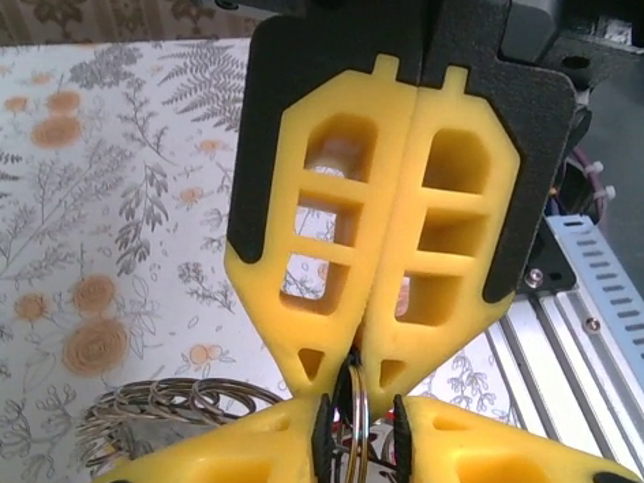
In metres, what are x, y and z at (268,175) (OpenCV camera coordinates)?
(-0.008, -0.010, 0.085)

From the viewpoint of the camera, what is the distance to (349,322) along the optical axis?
9.2cm

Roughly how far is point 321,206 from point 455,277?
0.027 metres

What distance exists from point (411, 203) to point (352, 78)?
2.2 cm

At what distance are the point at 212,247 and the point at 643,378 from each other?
1.028 feet

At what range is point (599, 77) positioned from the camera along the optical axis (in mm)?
117

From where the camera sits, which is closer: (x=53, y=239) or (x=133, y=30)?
(x=53, y=239)

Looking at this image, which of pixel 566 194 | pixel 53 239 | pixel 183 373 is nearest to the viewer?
pixel 183 373

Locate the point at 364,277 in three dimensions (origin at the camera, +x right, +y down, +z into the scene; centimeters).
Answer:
(0.7, 0.6, 8.9)

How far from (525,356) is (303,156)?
31.8 centimetres

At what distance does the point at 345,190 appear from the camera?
8.5cm

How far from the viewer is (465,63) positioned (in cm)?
8.0

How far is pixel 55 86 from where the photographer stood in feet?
1.643

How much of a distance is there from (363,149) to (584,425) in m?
0.313

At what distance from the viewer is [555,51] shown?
0.111 m

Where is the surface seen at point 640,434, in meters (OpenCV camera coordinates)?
(0.200, 0.121, 0.323)

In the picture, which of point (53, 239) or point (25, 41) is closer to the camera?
point (53, 239)

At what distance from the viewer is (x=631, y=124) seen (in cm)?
50.8

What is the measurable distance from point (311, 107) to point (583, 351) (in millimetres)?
342

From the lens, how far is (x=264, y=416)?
0.271 ft

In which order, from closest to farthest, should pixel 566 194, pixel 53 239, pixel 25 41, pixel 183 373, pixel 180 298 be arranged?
pixel 183 373 → pixel 180 298 → pixel 53 239 → pixel 566 194 → pixel 25 41

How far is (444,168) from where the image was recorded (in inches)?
3.79

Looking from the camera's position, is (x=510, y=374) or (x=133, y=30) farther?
(x=133, y=30)
